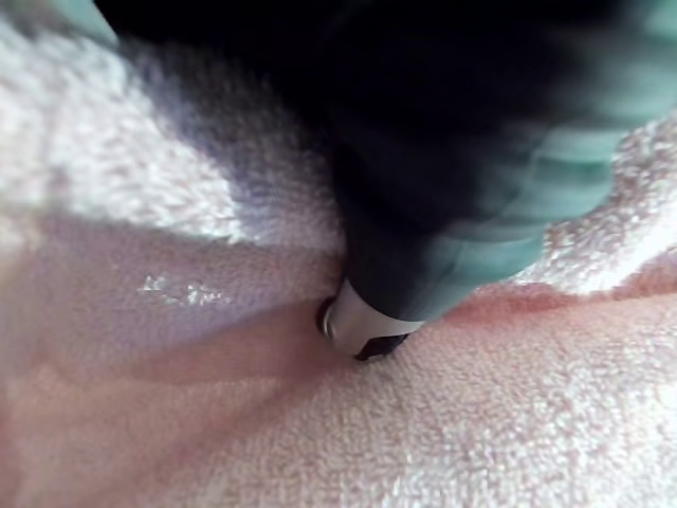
<question>Estimate, in the real 3D scene, the distance from point x=524, y=232 to point x=92, y=360. Measure in mm. Roughly is fine.</question>
<answer>About 143 millimeters, straight-line.</answer>
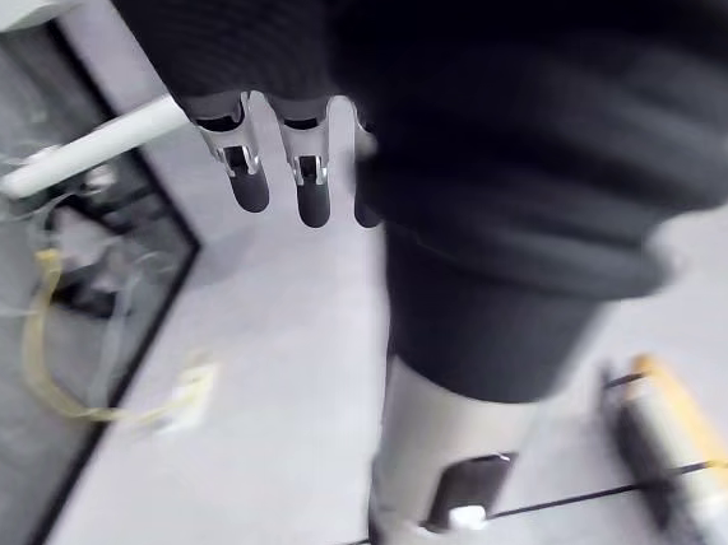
<question>Estimate, in the real 3D scene, the distance from point x=292, y=457 to point x=161, y=397. Measure in mm. Roughly is fine.</question>
<answer>About 349 millimeters, straight-line.</answer>
